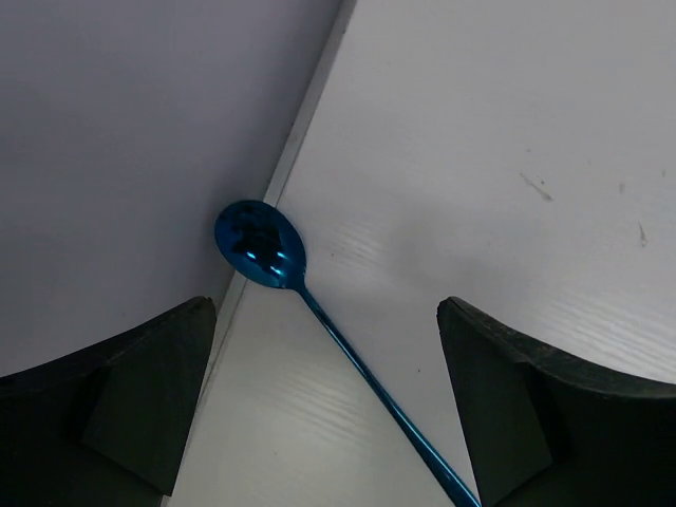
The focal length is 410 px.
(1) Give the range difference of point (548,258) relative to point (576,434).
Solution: Subtracting the depth of point (576,434) from that of point (548,258) gives 14.6 cm.
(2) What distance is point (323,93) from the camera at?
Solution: From the lens, point (323,93) is about 22.7 cm away.
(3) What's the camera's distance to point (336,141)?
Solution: The distance between the camera and point (336,141) comes out to 22.7 cm.
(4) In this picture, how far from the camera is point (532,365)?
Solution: In camera coordinates, point (532,365) has a depth of 8.3 cm.
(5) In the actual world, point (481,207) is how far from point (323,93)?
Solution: The Euclidean distance from point (481,207) to point (323,93) measures 10.6 cm.
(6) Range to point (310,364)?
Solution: From the lens, point (310,364) is about 23.0 cm away.
